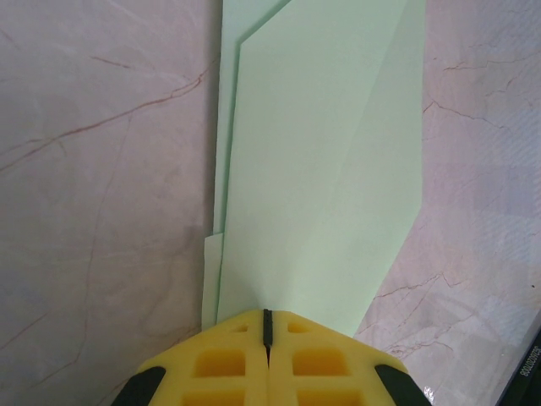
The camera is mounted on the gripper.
Operator: Find the depth of the paper near (321, 169).
Robot: 10.3 cm
Operator: How should I move — left/right, up/down — so the gripper aims at the paper near (321, 169)?
Robot: right: 1.7 cm, up: 3.7 cm
